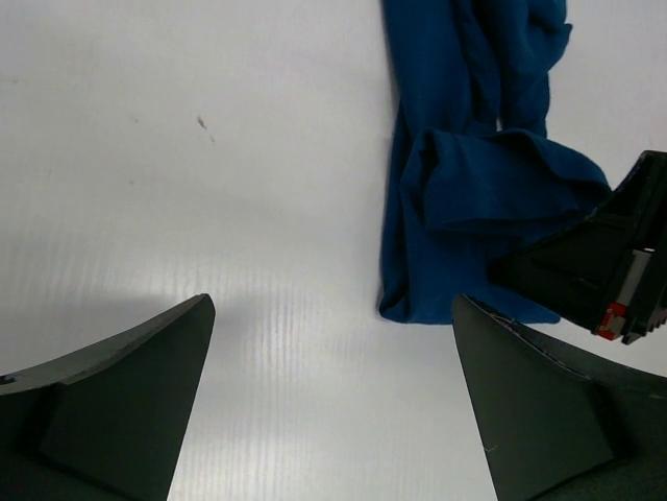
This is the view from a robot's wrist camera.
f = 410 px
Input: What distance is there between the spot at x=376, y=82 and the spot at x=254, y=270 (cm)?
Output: I get 15.8 cm.
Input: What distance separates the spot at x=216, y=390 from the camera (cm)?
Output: It's 21.2 cm away.
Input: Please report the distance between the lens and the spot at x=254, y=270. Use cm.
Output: I'd estimate 22.9 cm.
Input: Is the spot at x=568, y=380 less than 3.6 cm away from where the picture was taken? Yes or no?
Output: No.
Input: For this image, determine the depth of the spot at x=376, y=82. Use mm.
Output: Somewhere near 284 mm.
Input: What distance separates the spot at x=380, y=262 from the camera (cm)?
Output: Roughly 27.0 cm from the viewpoint.
